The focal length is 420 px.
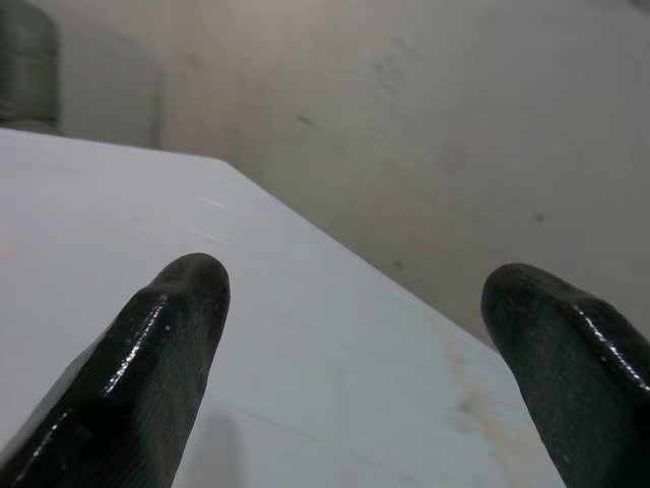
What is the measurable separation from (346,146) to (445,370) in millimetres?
667

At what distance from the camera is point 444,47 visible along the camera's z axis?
0.801 m

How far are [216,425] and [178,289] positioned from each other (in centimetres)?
17.2

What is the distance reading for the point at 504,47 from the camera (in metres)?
0.781

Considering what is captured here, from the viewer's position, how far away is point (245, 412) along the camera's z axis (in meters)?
0.235

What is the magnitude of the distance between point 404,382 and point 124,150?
2.146 feet

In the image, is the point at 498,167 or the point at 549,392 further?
the point at 498,167

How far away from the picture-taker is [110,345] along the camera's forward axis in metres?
0.062

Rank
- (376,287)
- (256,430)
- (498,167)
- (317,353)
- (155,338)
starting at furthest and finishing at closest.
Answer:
(498,167), (376,287), (317,353), (256,430), (155,338)

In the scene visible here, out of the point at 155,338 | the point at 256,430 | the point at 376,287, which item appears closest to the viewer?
the point at 155,338

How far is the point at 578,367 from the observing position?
6.9 centimetres

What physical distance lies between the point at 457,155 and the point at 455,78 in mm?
148

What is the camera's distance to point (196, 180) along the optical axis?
70.9cm

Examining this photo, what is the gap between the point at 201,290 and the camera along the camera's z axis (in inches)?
3.23

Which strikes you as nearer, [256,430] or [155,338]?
[155,338]

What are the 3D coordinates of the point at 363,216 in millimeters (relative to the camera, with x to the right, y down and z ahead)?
(71, -64, 890)

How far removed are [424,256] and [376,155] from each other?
23.5 centimetres

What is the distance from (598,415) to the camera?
0.065 meters

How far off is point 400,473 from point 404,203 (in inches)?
25.61

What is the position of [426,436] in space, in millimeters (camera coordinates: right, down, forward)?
(60, 120, 260)

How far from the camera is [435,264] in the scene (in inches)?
31.80

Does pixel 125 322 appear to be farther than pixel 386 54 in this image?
No

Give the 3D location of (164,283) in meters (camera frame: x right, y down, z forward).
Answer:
(-0.032, 0.007, 0.079)
